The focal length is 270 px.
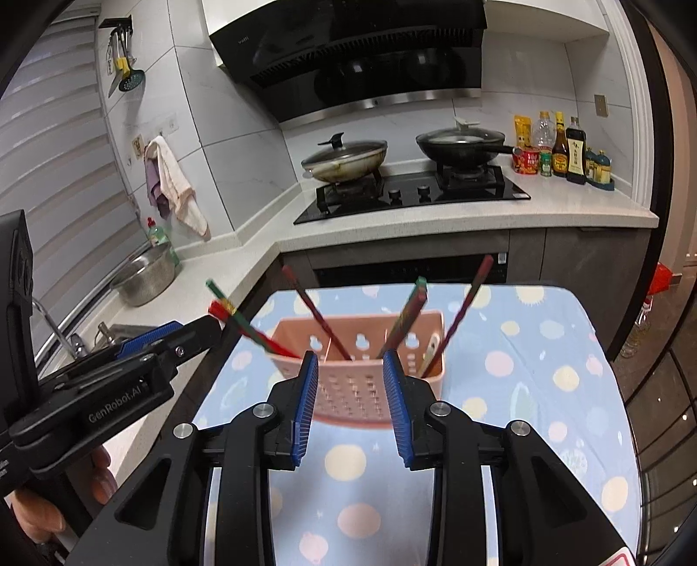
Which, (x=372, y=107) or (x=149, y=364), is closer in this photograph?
(x=149, y=364)

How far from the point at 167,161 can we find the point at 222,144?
19.2 centimetres

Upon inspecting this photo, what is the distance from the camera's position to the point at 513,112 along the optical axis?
0.820 m

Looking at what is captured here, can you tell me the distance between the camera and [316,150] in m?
1.134

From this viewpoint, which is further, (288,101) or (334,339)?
(288,101)

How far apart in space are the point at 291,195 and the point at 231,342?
2.648 ft

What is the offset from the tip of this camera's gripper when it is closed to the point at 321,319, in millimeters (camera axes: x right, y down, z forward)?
(-33, -7, 169)

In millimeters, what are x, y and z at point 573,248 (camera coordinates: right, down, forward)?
(664, -131, 592)

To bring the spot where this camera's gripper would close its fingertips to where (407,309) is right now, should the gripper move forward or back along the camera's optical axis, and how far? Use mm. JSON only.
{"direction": "forward", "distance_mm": 76}

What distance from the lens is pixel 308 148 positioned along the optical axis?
113.3cm

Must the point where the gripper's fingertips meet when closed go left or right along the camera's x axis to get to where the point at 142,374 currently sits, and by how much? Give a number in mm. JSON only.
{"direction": "left", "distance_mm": 80}

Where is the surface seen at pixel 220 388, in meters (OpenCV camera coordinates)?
(-0.235, 0.172, 0.427)

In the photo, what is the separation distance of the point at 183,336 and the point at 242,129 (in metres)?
0.983

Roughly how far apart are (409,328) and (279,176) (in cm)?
107.9

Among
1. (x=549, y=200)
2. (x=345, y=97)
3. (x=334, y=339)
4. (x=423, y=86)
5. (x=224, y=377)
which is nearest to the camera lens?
(x=334, y=339)

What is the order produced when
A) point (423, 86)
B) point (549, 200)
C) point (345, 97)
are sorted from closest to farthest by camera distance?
point (549, 200) < point (423, 86) < point (345, 97)

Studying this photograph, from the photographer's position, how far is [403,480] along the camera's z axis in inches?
9.94

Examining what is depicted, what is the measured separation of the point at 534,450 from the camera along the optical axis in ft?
0.176

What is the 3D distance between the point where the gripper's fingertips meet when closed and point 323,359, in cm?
22.1

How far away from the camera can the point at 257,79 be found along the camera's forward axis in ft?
2.427

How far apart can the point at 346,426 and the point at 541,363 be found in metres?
0.299

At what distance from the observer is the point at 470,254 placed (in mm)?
694

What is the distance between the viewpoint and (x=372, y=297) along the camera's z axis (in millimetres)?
512

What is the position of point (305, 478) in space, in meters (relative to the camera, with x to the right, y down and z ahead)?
(-0.056, 0.233, 0.277)

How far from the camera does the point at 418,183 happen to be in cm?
91.3

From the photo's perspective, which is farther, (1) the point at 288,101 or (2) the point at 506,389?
(1) the point at 288,101

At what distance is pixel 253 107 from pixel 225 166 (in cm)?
36.9
